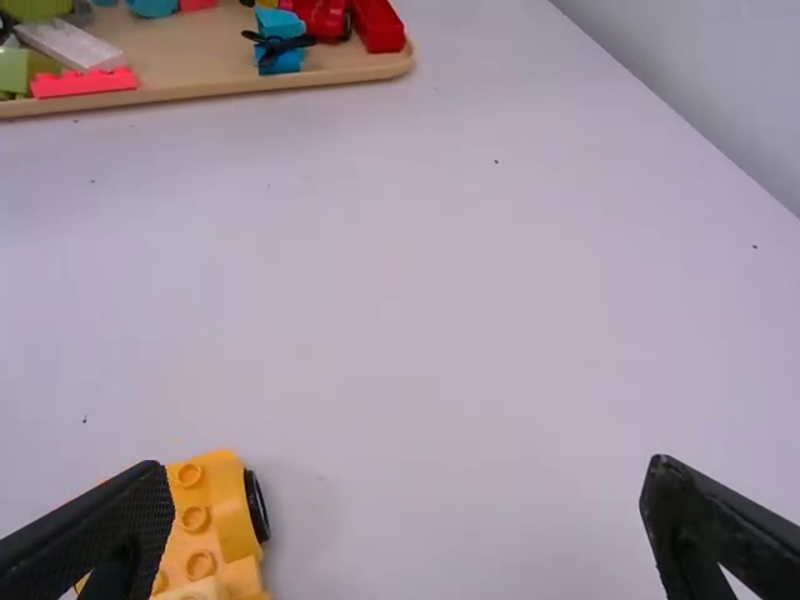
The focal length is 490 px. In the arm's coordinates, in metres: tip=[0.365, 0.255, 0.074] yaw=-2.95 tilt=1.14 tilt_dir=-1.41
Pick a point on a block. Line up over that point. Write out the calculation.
Block: pixel (73, 81)
Going straight down, the gripper lands at: (385, 591)
Error right in the image ≈ -0.224 m
Error up in the image ≈ 0.301 m
Image right, in the arm's axes = (cos(yaw), sin(yaw)) = (cos(-2.95), sin(-2.95)) = (-0.982, -0.190)
Image up, in the arm's axes = (-sin(yaw), cos(yaw)) = (0.190, -0.982)
Move = error right × image right + error up × image up = -0.224 × (-0.982, -0.190) + 0.301 × (0.190, -0.982) = (0.277, -0.253) m
Target = tip + move = (0.365, 0.255) + (0.277, -0.253) = (0.642, 0.002) m
Length of the move = √(0.277² + (-0.253)²) = 0.375 m
Lined up already (within 0.02 m)? 0.375 ≥ 0.02, so no
